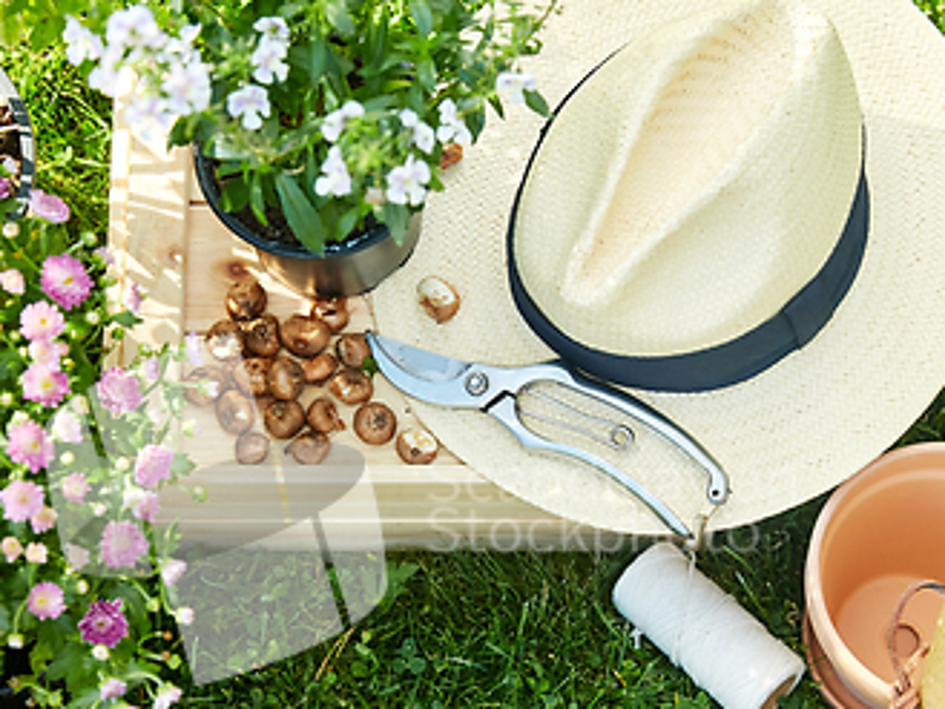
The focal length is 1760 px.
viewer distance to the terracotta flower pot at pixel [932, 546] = 1.010 metres
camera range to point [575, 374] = 0.906 metres
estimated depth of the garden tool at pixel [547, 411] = 0.921 metres
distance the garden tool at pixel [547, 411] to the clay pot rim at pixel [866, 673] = 0.216 metres
